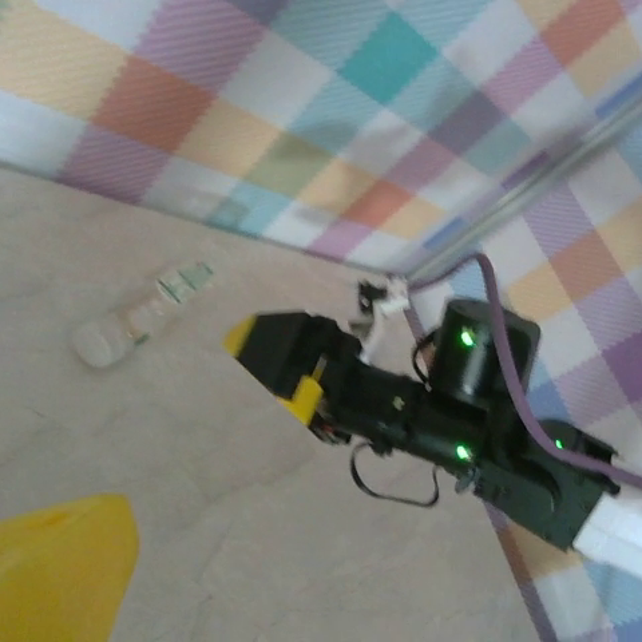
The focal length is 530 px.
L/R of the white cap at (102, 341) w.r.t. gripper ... left
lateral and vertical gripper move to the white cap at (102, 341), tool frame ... 9.5 in left / 5.2 in down
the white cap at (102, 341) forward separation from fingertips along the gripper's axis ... 12.4 in
